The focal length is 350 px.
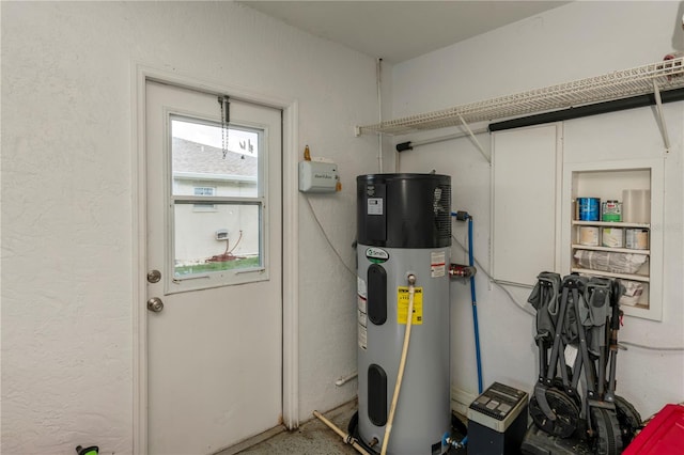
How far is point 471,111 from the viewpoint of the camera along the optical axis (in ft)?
6.76

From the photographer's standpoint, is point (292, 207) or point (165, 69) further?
point (292, 207)

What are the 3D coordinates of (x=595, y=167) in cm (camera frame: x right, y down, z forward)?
(135, -32, 188)

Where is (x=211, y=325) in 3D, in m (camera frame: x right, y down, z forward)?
(-0.75, 0.56, 2.02)

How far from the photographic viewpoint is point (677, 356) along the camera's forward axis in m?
1.68

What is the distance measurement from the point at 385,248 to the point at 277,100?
1.13 meters

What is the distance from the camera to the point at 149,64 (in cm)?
171

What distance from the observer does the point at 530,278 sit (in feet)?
7.00

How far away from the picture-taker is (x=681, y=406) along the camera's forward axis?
57.5 inches

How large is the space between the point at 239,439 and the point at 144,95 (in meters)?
2.01

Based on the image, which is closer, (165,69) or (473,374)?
(165,69)

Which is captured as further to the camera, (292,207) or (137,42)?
(292,207)

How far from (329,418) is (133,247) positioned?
1.71m

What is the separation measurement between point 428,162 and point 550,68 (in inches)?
37.5

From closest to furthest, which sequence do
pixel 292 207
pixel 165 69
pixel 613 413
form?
pixel 613 413
pixel 165 69
pixel 292 207

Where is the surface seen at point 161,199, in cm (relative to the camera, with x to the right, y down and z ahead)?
(-93, -15, 182)

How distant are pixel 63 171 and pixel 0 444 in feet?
3.67

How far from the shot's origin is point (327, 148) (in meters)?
2.47

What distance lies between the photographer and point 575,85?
64.7 inches

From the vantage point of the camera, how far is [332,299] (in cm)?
253

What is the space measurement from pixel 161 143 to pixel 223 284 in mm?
837

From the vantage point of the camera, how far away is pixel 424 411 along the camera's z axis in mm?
1976

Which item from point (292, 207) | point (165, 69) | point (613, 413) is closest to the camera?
point (613, 413)
